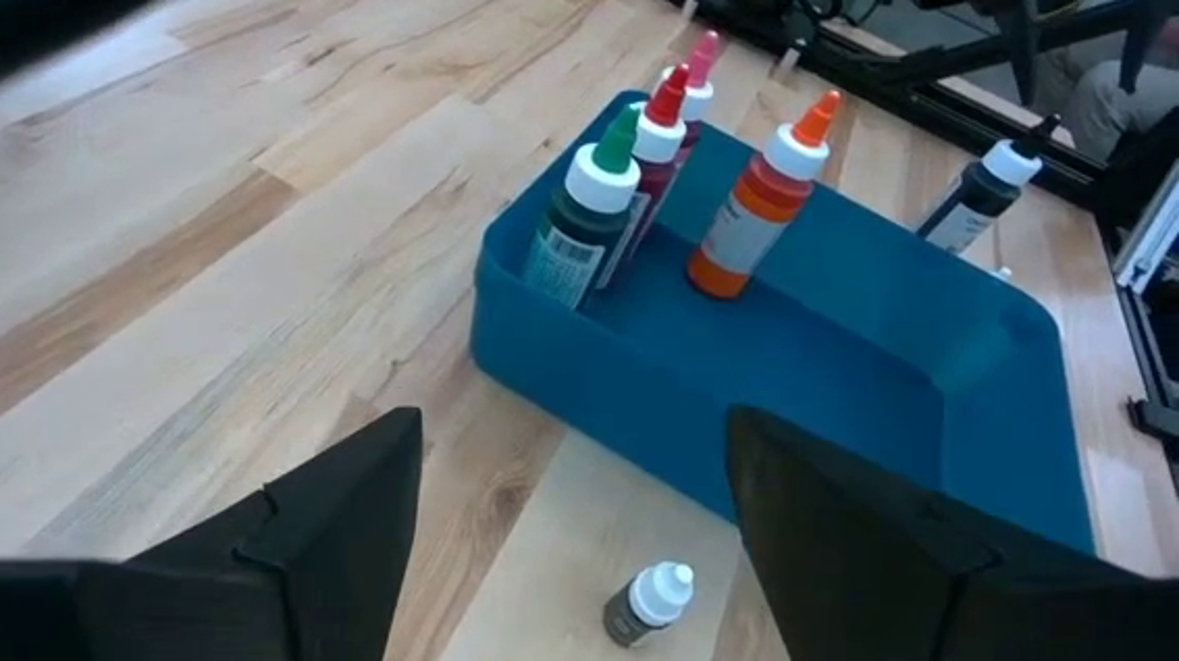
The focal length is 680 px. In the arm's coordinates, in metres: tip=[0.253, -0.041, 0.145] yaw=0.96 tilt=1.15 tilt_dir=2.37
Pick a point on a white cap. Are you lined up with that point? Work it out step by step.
White cap: at (664, 585)
Where the gripper would land if it went straight down: below the image
Error right in the image ≈ 0.076 m
Error up in the image ≈ 0.030 m
Image right, in the arm's axes = (cos(yaw), sin(yaw)) = (cos(0.96), sin(0.96)) = (0.574, 0.819)
Image up, in the arm's axes = (-sin(yaw), cos(yaw)) = (-0.819, 0.574)
Move = error right × image right + error up × image up = 0.076 × (0.574, 0.819) + 0.030 × (-0.819, 0.574) = (0.019, 0.079) m
Goal = tip + move = (0.253, -0.041) + (0.019, 0.079) = (0.272, 0.038) m
Length of the move = √(0.019² + 0.079²) = 0.081 m
Lined up (within 0.02 m)? 0.081 ≥ 0.02, so no
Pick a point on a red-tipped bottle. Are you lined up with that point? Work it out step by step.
Red-tipped bottle: at (660, 140)
Where the gripper would land if it went straight down: below the image
Error right in the image ≈ 0.069 m
Error up in the image ≈ 0.198 m
Image right, in the arm's axes = (cos(yaw), sin(yaw)) = (cos(0.96), sin(0.96)) = (0.574, 0.819)
Image up, in the arm's axes = (-sin(yaw), cos(yaw)) = (-0.819, 0.574)
Move = error right × image right + error up × image up = 0.069 × (0.574, 0.819) + 0.198 × (-0.819, 0.574) = (-0.123, 0.170) m
Goal = tip + move = (0.253, -0.041) + (-0.123, 0.170) = (0.130, 0.129) m
Length of the move = √((-0.123)² + 0.170²) = 0.210 m
Lined up (within 0.02 m)? 0.210 ≥ 0.02, so no
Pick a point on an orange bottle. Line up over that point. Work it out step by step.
Orange bottle: at (774, 183)
Where the gripper would land if it went straight down: below the image
Error right in the image ≈ 0.140 m
Error up in the image ≈ 0.214 m
Image right, in the arm's axes = (cos(yaw), sin(yaw)) = (cos(0.96), sin(0.96)) = (0.574, 0.819)
Image up, in the arm's axes = (-sin(yaw), cos(yaw)) = (-0.819, 0.574)
Move = error right × image right + error up × image up = 0.140 × (0.574, 0.819) + 0.214 × (-0.819, 0.574) = (-0.095, 0.237) m
Goal = tip + move = (0.253, -0.041) + (-0.095, 0.237) = (0.158, 0.196) m
Length of the move = √((-0.095)² + 0.237²) = 0.255 m
Lined up before the move (within 0.02 m)? 0.255 ≥ 0.02, so no
